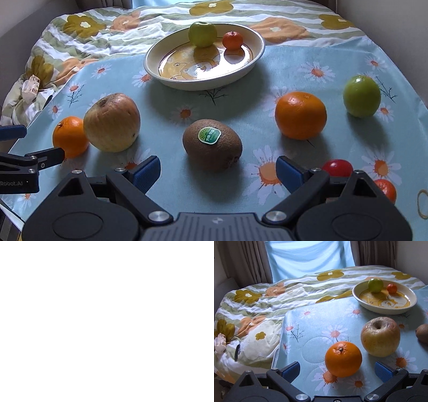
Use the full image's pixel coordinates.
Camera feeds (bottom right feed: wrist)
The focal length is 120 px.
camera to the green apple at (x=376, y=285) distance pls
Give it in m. 0.344 meters
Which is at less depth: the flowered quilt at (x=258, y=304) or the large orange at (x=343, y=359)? the large orange
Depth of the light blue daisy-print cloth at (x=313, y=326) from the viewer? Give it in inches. 11.9 inches
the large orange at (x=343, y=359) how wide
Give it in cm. 5.9 centimeters
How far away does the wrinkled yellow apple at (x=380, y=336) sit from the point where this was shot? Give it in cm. 17.6 centimeters
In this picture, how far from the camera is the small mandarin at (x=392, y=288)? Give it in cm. 34.5 centimeters
